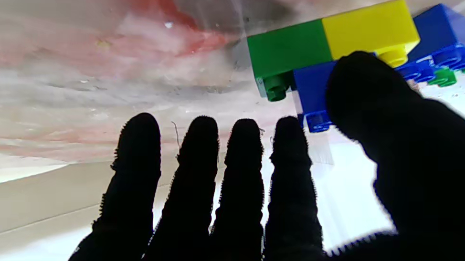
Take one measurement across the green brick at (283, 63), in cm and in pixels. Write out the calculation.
Actual size ≈ 3.2 cm
Opposite edges: (253, 71), (330, 51)
Size in the image = √((330 − 253)² + (71 − 51)²) = 80 px
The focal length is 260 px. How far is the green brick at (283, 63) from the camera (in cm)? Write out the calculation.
Depth = focal length × actual size ÷ size in the image = 260 × 3.2 ÷ 80 = 10.4 cm
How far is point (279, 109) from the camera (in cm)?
25.2
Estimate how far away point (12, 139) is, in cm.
21.7
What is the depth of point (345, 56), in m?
0.09
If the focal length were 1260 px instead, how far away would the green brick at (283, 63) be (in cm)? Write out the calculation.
Depth = focal length × actual size ÷ size in the image = 1260 × 3.2 ÷ 80 = 50.4 cm
